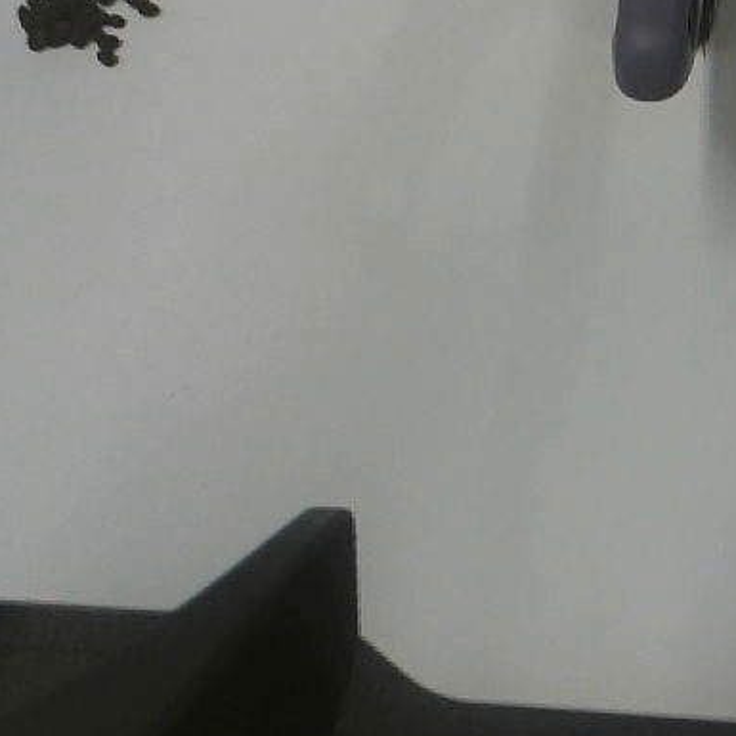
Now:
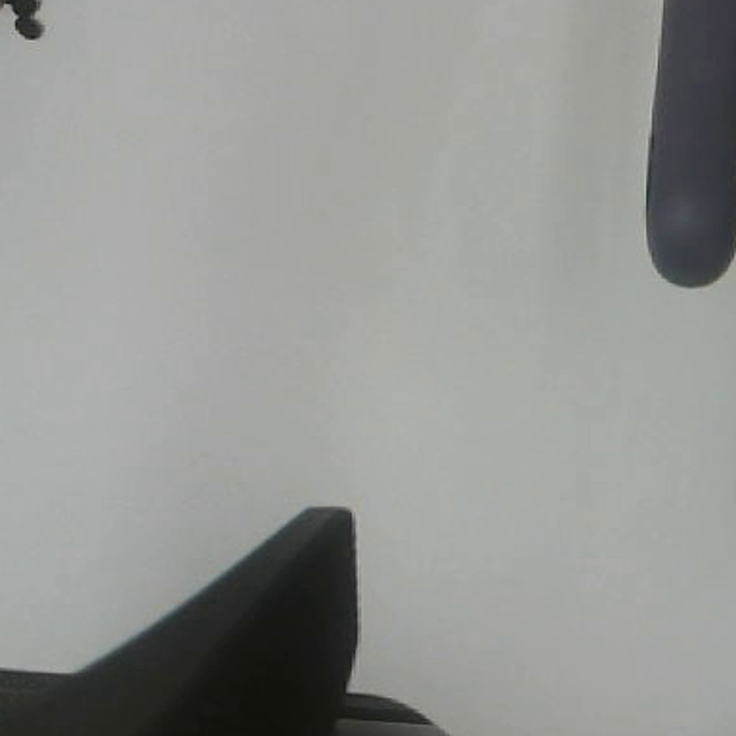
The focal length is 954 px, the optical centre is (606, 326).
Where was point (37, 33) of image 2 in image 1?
[115, 62]
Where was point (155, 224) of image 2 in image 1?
[185, 200]
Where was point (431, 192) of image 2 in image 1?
[431, 179]
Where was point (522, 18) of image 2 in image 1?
[520, 59]
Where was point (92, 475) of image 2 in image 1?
[78, 406]
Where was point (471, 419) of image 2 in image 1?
[448, 360]
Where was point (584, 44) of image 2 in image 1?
[569, 78]
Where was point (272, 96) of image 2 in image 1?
[305, 109]
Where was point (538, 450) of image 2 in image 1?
[509, 387]
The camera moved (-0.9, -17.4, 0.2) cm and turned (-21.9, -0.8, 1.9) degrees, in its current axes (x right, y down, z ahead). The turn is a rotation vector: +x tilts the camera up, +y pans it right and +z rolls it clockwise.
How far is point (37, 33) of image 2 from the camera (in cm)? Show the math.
Match in image 1: (115, 62)
Lens distortion: too large to triangulate
Depth by eye ~ 40.1 cm
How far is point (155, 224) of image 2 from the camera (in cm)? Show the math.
Match in image 1: (185, 200)
Lens distortion: small
With the camera's turn undone = (185, 200) rotated by (21.9, 0.8, -1.9) degrees = (135, -193)
Shift in y = -193 - 224 = -417 px
Pixels from centre = -193 - 326 = -519 px
Depth = (focal length * move down - pixels from centre * move ahead) / shift = (954 * (-17.4) - (-519) * 0.2) / (-417) = (-16599.6 - (-103.8)) / (-417) = -16495.8 / (-417) = 39.6 cm
